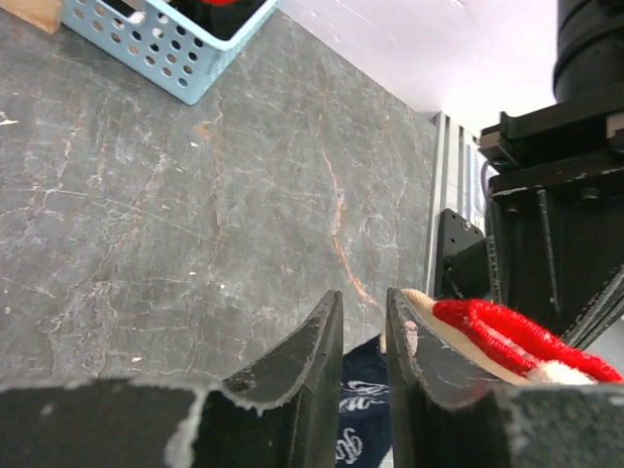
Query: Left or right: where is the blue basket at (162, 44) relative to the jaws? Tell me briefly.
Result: I'd say left.
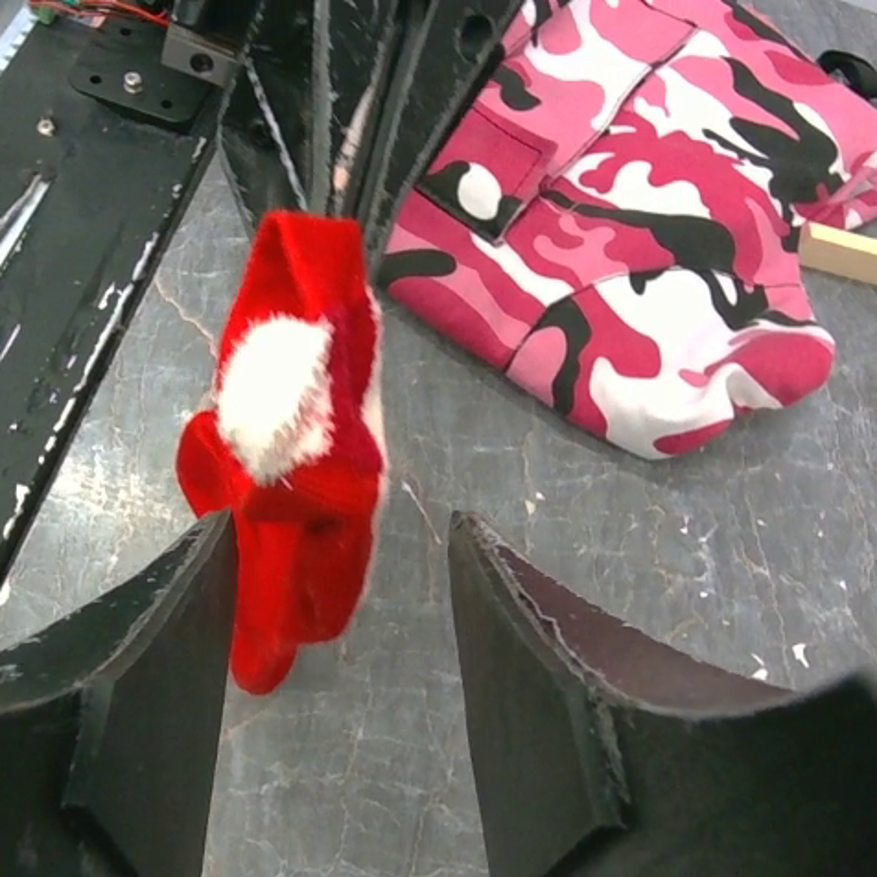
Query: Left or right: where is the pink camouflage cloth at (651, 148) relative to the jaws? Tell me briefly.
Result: I'd say right.
